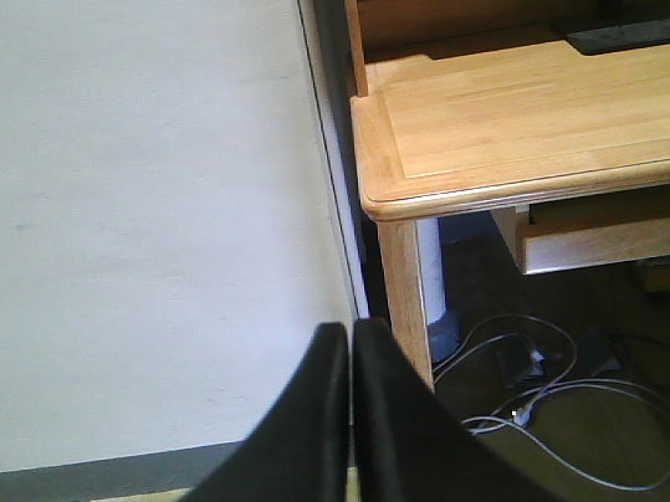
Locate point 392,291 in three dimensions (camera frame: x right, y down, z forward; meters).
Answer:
(0.058, 0.041, 0.622)

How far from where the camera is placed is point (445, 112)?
2.336 feet

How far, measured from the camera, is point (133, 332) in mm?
1011

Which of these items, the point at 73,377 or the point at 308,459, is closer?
the point at 308,459

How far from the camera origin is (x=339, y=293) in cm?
97.7

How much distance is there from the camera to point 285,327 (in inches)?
39.87

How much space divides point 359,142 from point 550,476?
0.786 metres

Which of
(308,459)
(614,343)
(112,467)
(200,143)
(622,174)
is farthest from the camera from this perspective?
(614,343)

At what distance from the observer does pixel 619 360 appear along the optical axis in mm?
1321

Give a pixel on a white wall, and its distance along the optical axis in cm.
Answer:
(134, 185), 86.6 cm

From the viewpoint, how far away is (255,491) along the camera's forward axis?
6.8cm

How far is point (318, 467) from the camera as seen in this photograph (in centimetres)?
7.3

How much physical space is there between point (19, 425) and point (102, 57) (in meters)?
0.708

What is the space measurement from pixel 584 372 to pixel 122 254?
959 mm

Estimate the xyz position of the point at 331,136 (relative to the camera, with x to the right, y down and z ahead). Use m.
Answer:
(-0.005, -0.162, 0.860)

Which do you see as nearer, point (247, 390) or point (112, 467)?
point (247, 390)

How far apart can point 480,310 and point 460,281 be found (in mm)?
128

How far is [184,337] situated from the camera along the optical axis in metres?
1.018
